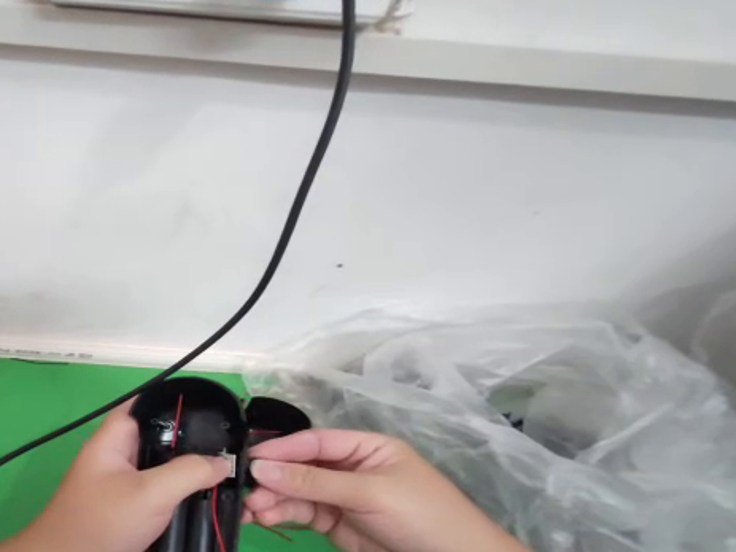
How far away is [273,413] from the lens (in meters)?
0.38

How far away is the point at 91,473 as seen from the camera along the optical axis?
0.645ft

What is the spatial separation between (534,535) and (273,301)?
0.955ft

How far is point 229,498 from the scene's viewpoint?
23.3 centimetres

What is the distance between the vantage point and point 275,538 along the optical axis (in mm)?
312

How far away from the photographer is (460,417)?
0.34m

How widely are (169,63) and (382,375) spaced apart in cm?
33.8

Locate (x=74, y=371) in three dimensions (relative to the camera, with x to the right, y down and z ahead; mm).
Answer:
(-253, 108, 397)

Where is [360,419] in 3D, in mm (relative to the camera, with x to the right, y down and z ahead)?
(-1, 152, 422)

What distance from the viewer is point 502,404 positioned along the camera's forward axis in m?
0.53

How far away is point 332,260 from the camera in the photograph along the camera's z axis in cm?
47.0

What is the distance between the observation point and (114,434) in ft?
0.73

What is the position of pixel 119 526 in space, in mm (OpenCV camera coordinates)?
(-99, 144, 181)

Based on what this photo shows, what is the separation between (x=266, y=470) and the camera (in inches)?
9.77
